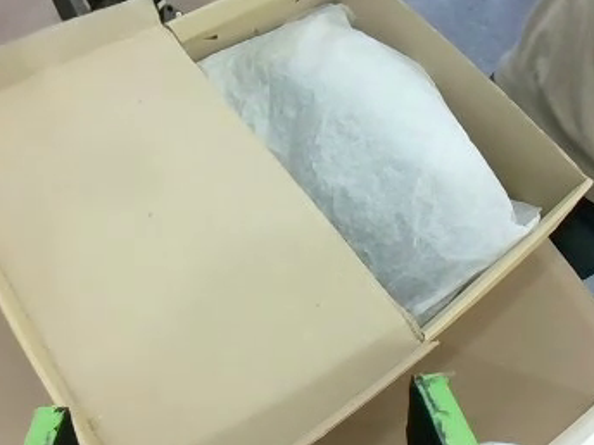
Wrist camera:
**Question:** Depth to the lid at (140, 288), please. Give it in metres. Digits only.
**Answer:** 0.390

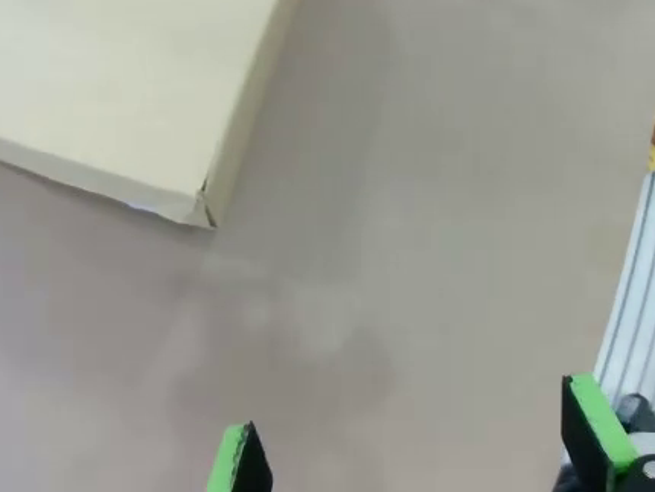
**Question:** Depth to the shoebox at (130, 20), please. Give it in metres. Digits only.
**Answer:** 0.301

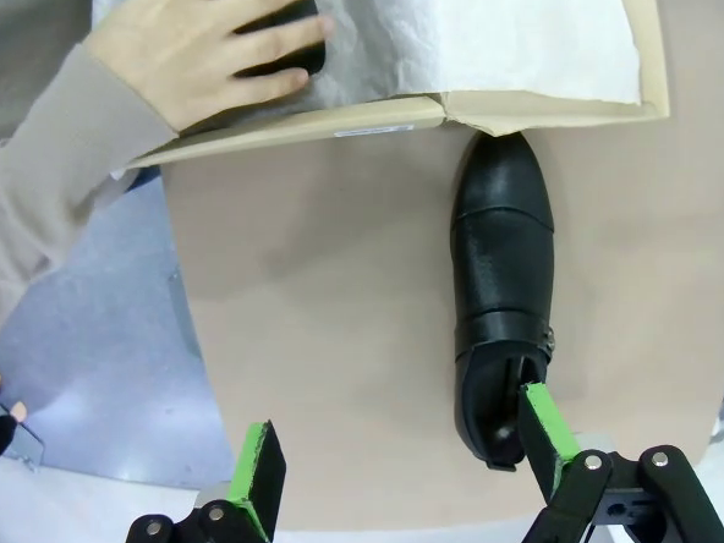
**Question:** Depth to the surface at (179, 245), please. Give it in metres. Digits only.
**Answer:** 0.391

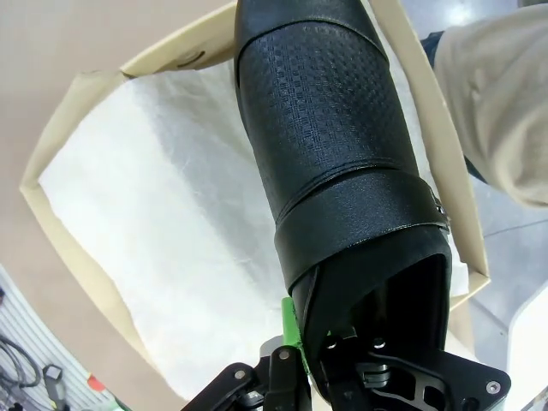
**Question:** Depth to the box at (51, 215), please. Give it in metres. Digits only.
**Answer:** 0.291

